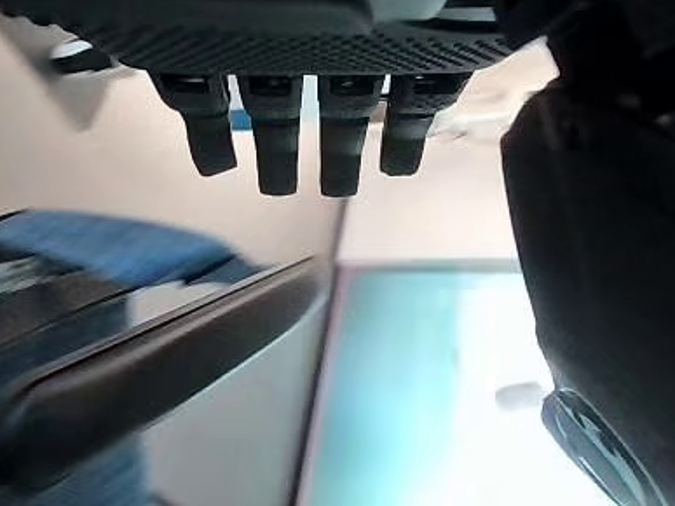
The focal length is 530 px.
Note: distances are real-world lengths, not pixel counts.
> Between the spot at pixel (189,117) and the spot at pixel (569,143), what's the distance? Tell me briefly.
4.3 in or so.
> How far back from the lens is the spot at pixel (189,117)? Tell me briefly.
Its depth is about 5.7 in.
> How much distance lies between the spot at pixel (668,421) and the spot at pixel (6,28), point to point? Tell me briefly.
It's about 43.7 in.
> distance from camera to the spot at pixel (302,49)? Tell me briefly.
It's roughly 2.9 in from the lens.
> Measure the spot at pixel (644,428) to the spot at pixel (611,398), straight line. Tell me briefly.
Straight line: 0.2 in.
